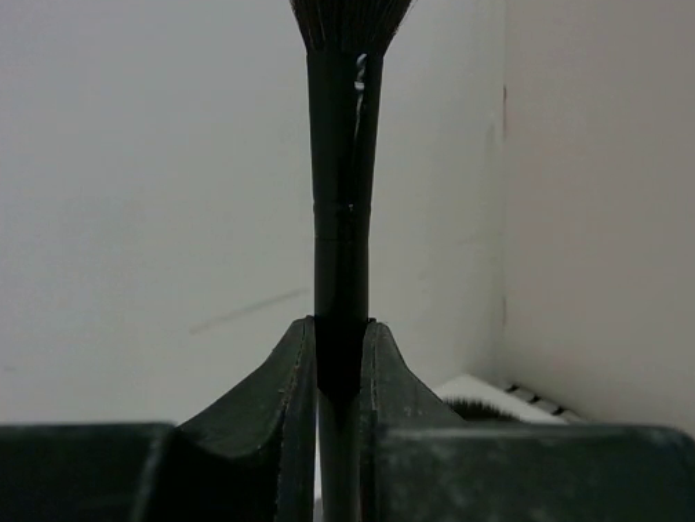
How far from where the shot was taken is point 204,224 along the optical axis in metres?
0.394

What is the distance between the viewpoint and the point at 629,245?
466mm

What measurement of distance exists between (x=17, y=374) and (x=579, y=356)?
0.482 metres

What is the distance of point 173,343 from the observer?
0.397 m

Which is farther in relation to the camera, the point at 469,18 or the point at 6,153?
the point at 469,18

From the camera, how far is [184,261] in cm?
39.1

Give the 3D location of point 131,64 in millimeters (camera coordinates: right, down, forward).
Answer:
(-136, -124, 348)

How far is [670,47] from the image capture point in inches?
15.89

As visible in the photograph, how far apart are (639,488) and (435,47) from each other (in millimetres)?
499

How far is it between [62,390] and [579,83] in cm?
47.4

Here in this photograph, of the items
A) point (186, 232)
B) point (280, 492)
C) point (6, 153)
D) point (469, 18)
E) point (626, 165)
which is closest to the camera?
point (280, 492)

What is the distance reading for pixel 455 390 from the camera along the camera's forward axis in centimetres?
56.0

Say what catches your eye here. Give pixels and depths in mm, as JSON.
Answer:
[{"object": "brush handle", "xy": [339, 211], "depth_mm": 136}]

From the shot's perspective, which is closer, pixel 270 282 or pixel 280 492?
pixel 280 492

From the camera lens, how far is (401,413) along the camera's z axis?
8.4cm

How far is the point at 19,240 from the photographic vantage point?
332mm

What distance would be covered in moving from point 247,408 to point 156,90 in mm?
322

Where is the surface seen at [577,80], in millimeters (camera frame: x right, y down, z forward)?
(204, -159, 470)
